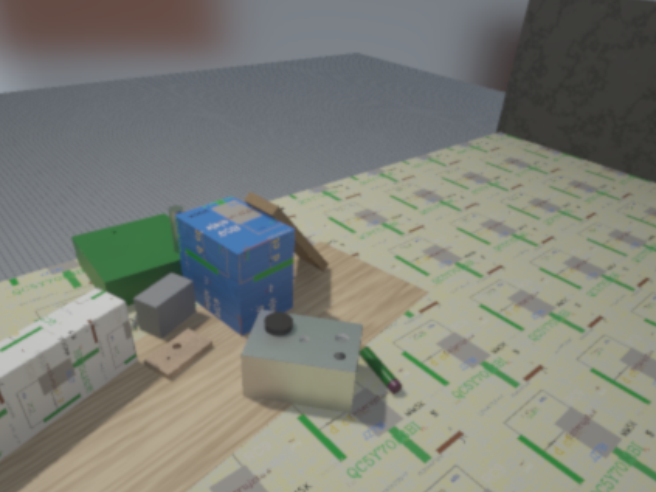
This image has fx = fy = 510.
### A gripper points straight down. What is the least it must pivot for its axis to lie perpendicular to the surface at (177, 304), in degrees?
about 89°

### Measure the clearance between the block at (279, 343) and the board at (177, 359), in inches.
about 2.4 in

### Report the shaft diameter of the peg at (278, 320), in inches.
about 1.3 in

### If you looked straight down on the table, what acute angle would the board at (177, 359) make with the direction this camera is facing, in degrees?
about 30°

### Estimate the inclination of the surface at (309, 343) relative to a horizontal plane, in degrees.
about 4°

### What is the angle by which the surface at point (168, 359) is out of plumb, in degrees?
about 90°

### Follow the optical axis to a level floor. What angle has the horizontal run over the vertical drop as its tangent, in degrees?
about 60°

